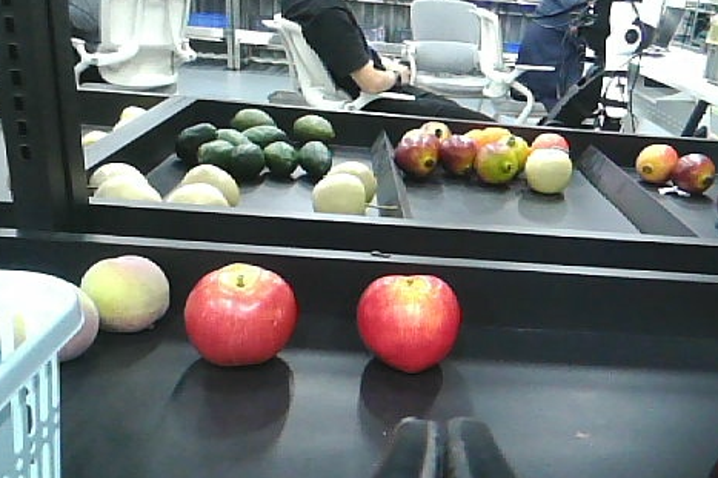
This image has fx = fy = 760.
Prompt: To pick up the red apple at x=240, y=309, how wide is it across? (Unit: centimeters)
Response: 10.0 centimeters

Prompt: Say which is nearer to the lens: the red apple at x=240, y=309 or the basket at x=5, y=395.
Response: the basket

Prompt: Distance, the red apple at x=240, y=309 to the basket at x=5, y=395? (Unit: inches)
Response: 11.8 inches

